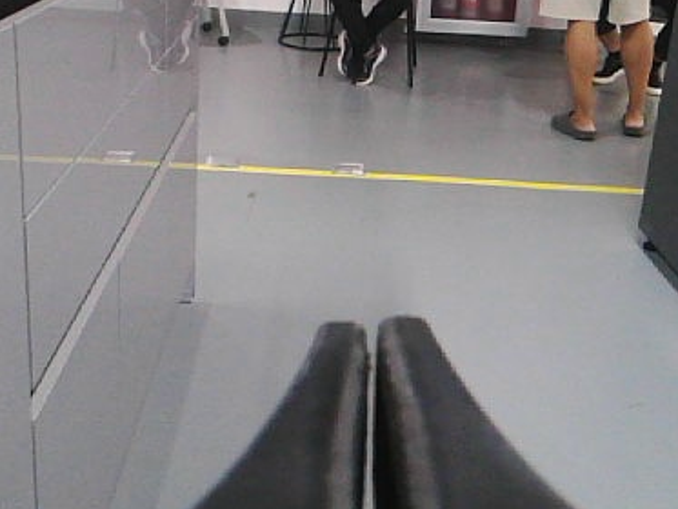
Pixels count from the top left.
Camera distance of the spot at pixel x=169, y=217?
1.597 m

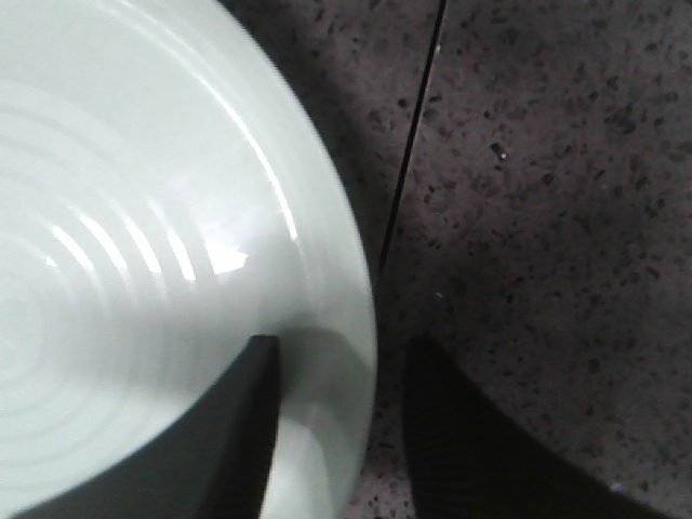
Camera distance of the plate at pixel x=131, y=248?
0.115 m

